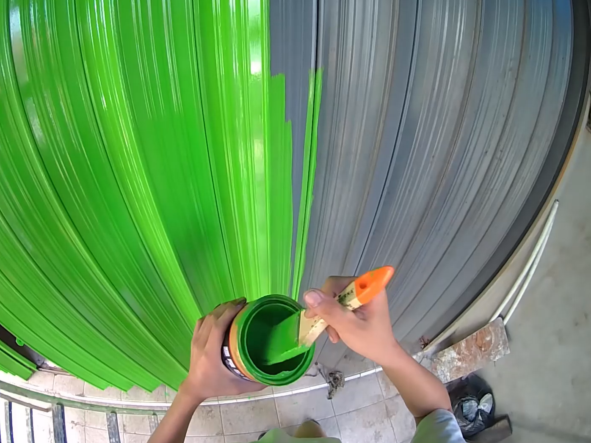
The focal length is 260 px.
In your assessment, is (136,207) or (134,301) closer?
(136,207)

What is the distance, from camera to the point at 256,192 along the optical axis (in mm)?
398

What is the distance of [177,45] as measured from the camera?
25.2 centimetres

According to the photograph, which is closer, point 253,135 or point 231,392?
point 231,392

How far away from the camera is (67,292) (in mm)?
433

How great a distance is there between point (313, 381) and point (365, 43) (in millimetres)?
1408

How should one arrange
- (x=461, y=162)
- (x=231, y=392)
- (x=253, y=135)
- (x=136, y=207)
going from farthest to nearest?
(x=461, y=162)
(x=136, y=207)
(x=253, y=135)
(x=231, y=392)

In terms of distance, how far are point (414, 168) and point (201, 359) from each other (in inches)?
19.15

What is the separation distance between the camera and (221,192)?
43.6 centimetres

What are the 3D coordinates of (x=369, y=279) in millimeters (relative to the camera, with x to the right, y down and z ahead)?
(61, 46, 203)

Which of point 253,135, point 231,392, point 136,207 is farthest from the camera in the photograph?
point 136,207

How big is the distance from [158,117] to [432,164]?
0.473 meters

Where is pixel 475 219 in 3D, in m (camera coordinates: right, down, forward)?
(0.550, -0.015, 0.658)

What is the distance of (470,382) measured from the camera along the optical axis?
1136 millimetres

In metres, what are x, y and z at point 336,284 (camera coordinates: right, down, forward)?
(0.037, 0.056, 0.227)

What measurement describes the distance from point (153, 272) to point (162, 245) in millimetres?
71

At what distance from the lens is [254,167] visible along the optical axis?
37.0 cm

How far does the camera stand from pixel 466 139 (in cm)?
46.7

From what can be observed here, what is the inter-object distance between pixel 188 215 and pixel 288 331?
265mm

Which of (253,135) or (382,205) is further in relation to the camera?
(382,205)

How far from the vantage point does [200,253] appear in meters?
0.476

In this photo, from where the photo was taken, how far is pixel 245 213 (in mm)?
443

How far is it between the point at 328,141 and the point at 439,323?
1294 mm
